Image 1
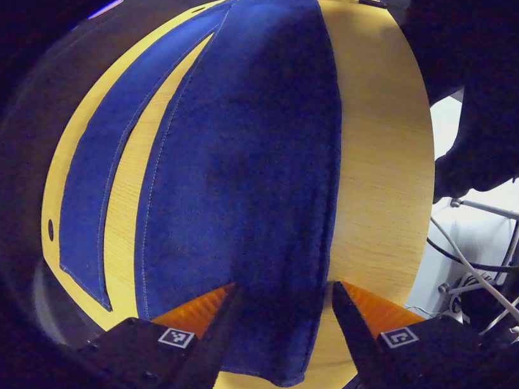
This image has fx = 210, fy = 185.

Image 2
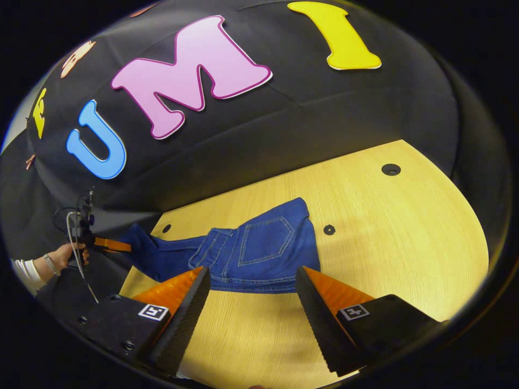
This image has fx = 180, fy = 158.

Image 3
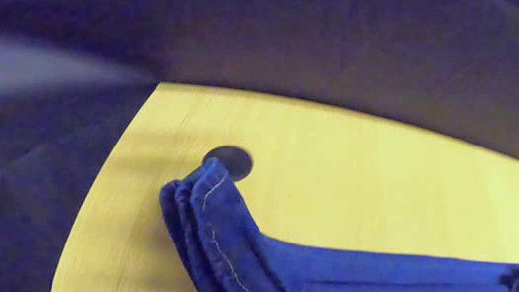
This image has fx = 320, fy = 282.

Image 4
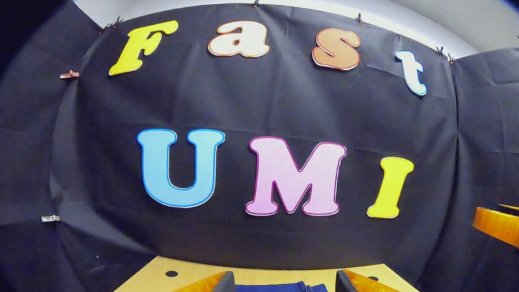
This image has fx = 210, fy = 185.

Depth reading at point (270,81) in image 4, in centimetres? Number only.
76.7
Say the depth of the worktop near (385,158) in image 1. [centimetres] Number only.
12.7
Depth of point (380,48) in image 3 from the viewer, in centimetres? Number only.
27.6
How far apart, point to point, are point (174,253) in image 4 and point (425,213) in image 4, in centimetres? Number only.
120.5
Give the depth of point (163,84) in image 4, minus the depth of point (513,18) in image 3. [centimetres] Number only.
59.1
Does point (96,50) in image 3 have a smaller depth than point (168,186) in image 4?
Yes.
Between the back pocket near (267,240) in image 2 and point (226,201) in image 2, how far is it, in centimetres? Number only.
26.5
